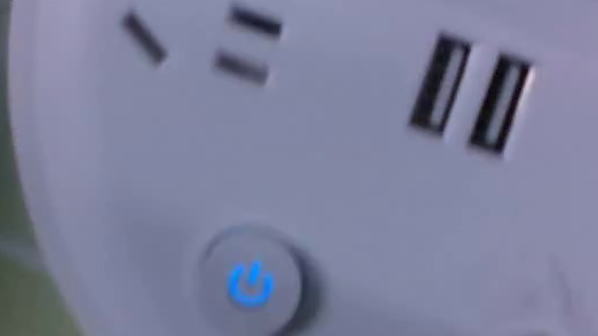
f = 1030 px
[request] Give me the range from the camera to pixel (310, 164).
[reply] 14.7 cm.
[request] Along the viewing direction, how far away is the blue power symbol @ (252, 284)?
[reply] 14.6 cm.
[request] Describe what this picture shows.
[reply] A blurry close-up shows a pale power strip or socket panel with a three-slot outlet, two USB ports and a power button lit in blue.
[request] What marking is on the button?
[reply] It has a lit blue power symbol, a broken ring with a short line at the gap.
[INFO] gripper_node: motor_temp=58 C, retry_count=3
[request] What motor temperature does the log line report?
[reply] 58 C
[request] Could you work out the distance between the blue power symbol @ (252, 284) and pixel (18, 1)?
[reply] 5.3 cm.
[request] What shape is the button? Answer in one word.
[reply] Round
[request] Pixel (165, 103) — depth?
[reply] 14.7 cm.
